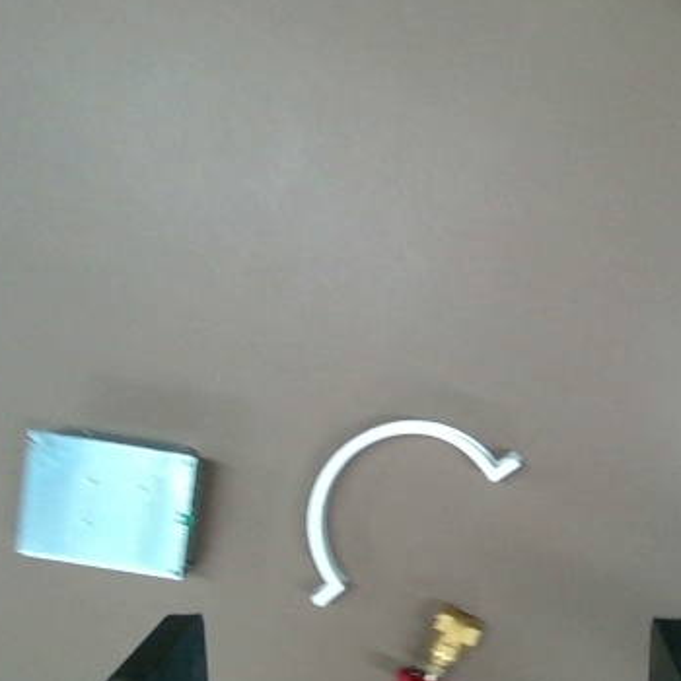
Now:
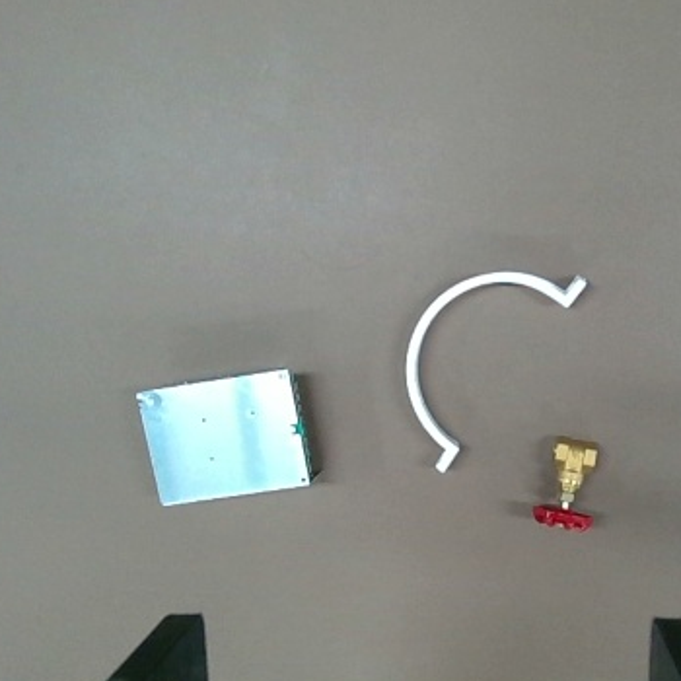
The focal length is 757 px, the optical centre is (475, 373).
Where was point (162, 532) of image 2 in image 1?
[5, 580]
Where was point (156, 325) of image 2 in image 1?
[77, 366]
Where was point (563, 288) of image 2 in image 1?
[495, 460]
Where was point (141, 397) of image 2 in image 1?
[33, 436]
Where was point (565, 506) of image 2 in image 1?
[432, 679]
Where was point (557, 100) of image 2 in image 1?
[546, 276]
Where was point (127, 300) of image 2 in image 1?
[56, 331]
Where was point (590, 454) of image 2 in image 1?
[473, 633]
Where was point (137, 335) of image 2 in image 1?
[54, 369]
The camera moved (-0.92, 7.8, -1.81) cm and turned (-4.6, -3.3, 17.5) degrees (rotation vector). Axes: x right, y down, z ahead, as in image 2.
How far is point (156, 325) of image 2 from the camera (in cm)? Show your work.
Match in image 1: (77, 366)
Lens distortion: small
With the camera's turn undone = (77, 366) rotated by (4.6, 3.3, -17.5) degrees = (138, 417)
Disparity in y = 417 - 325 = 92 px
Pixels from centre = 417 - 373 = 44 px
Depth = (focal length · move down - pixels from centre · move ahead) / disparity = (757 · 7.8 - 44 · (-1.81)) / 92 = (5904.6 - (-79.64)) / 92 = 5984.24 / 92 = 65.0 cm
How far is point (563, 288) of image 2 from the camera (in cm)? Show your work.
Match in image 1: (495, 460)
Lens distortion: small
With the camera's turn undone = (495, 460) rotated by (4.6, 3.3, -17.5) degrees = (554, 383)
Disparity in y = 383 - 288 = 95 px
Pixels from centre = 383 - 373 = 10 px
Depth = (focal length · move down - pixels from centre · move ahead) / disparity = (757 · 7.8 - 10 · (-1.81)) / 95 = (5904.6 - (-18.1)) / 95 = 5922.7 / 95 = 62.3 cm
